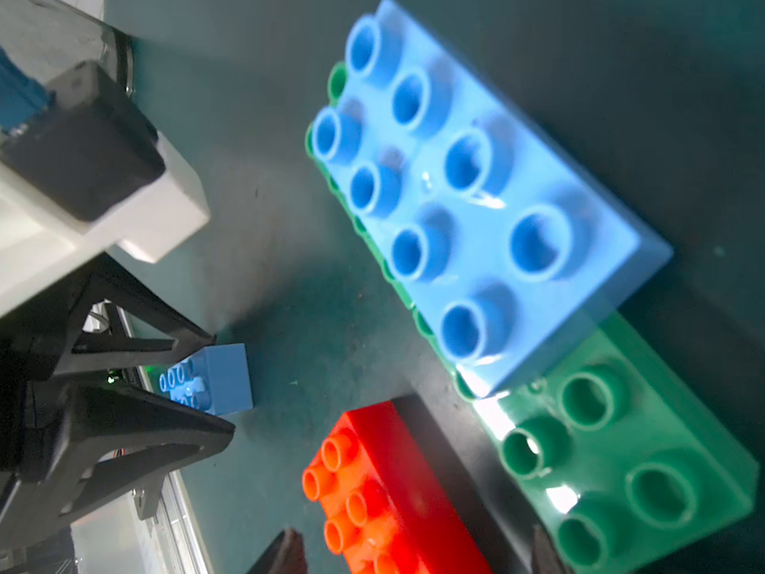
How much length does the top blue brick at x=519, y=253 have?
7.0 centimetres.

From this vantage point, how far off is the top blue brick at x=519, y=253?
6.2 centimetres.

Looking at this photo, what's the depth of the green lego brick at x=633, y=473?
6.3 centimetres.

